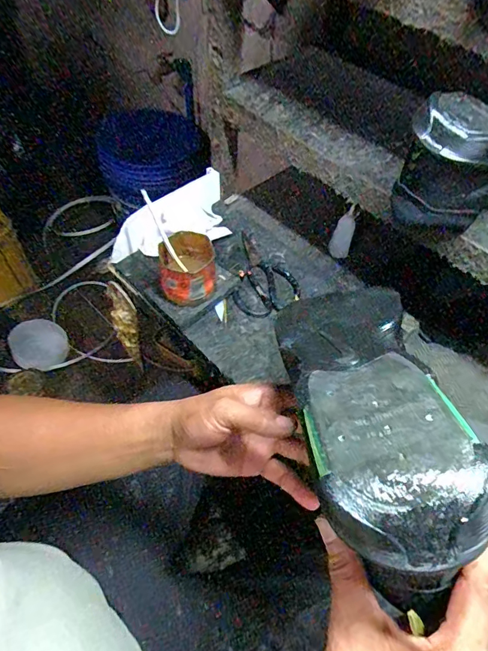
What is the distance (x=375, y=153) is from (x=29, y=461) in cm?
53.1

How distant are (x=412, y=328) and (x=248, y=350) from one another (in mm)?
253

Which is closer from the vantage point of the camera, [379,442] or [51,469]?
[379,442]

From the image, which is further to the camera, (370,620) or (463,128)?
(463,128)

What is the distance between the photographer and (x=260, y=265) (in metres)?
0.704

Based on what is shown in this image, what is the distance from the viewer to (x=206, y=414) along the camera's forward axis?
0.349m

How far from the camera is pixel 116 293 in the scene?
2.406ft

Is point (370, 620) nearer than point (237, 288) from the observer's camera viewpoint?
Yes

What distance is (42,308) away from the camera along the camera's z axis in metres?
1.272

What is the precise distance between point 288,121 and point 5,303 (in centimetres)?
104.6

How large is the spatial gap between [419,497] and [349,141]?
49.6 cm

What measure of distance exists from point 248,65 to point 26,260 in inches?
36.73

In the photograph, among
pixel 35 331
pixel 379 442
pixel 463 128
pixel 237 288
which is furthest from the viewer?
pixel 35 331

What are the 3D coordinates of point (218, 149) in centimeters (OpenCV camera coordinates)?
(-4.2, -29.6, 71.8)

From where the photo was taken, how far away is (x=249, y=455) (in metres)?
0.382

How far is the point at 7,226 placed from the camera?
1.207 metres

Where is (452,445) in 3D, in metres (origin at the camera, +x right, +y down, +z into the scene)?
(0.105, 0.060, 0.208)

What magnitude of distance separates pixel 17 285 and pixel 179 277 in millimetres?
914

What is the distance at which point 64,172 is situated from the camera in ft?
3.170

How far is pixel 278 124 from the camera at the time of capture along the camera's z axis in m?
0.603

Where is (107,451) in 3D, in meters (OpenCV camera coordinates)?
(-0.126, 0.116, 0.388)

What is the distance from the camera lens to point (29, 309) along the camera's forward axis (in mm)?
1276

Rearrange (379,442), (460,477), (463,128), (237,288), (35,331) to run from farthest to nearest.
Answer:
(35,331), (237,288), (463,128), (379,442), (460,477)
